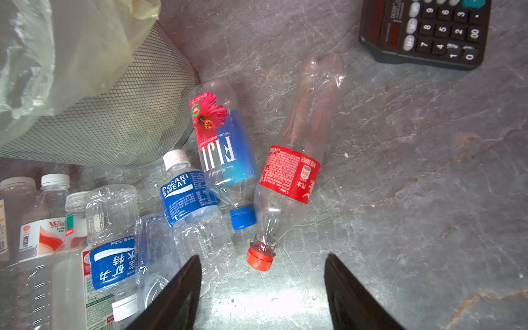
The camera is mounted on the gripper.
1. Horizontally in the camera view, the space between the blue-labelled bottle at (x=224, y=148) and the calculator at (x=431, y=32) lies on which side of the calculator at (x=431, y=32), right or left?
left
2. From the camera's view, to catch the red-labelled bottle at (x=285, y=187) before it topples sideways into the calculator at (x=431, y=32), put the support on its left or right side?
right
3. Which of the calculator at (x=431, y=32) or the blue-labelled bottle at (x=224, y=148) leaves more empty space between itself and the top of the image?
the blue-labelled bottle
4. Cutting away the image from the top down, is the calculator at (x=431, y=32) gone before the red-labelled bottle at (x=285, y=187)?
yes
